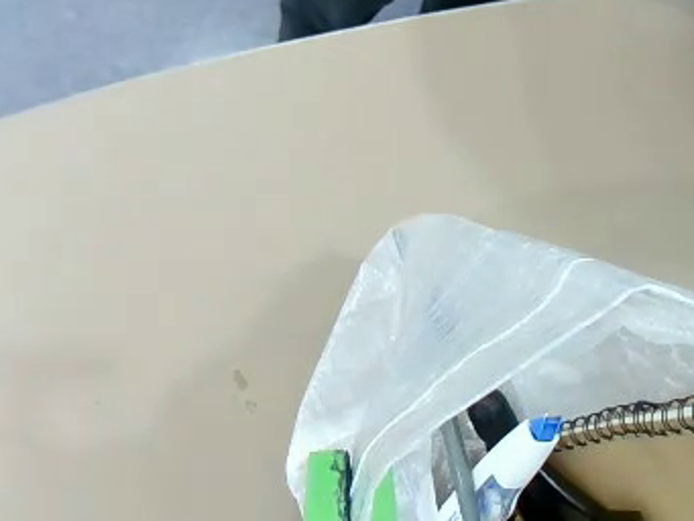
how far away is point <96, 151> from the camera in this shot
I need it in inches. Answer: 14.7 inches.
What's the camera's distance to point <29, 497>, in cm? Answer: 33.4 centimetres.
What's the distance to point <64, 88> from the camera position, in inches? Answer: 51.3 inches.
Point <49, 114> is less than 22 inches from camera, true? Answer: Yes.
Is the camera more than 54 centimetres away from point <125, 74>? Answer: Yes.
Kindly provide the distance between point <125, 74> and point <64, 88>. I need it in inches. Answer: 4.7 inches.
